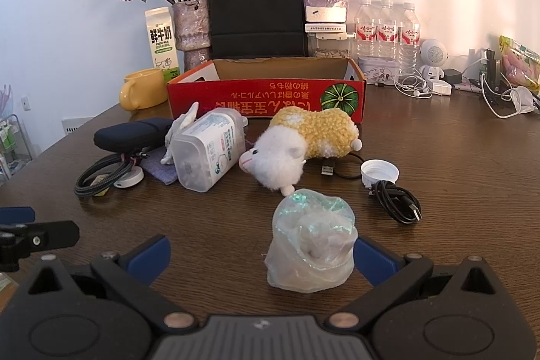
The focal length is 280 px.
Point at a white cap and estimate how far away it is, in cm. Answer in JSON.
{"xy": [379, 172], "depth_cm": 28.2}
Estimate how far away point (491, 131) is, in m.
0.398
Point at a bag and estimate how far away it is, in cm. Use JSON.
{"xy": [313, 249], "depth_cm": 16.0}
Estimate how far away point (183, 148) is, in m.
0.269
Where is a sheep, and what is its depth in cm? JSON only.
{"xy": [299, 141], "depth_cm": 28.6}
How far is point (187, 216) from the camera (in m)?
0.266
